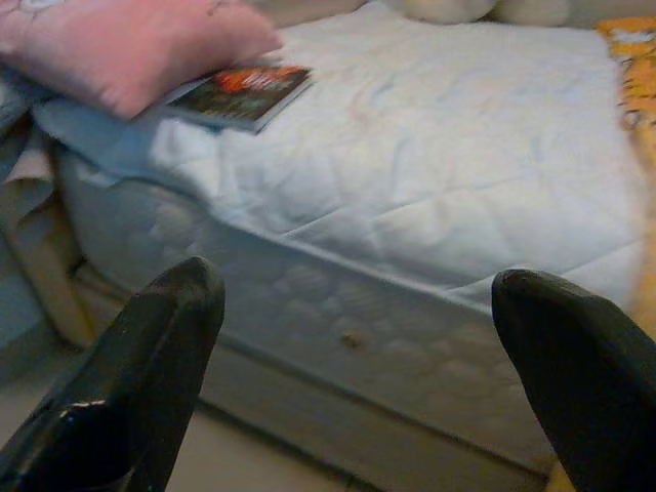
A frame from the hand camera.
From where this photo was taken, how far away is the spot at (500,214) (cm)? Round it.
Approximately 41 cm.
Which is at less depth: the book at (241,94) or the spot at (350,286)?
Closer: the spot at (350,286)
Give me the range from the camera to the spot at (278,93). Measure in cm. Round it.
I'd estimate 59 cm.
